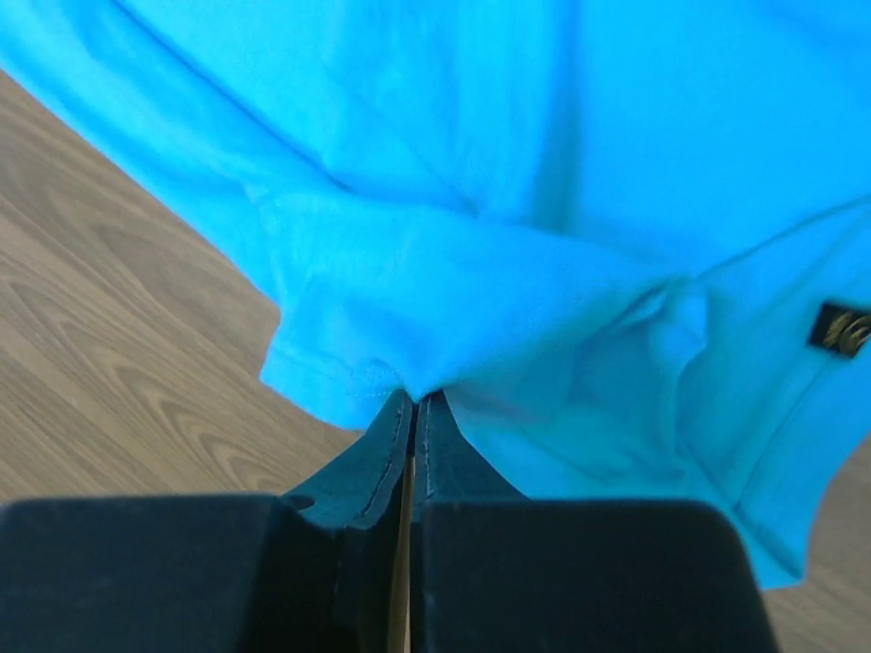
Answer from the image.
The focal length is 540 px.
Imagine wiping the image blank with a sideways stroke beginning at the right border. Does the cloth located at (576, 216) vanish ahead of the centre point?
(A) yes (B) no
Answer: A
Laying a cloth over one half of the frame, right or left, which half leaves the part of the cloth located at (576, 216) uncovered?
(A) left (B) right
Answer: A
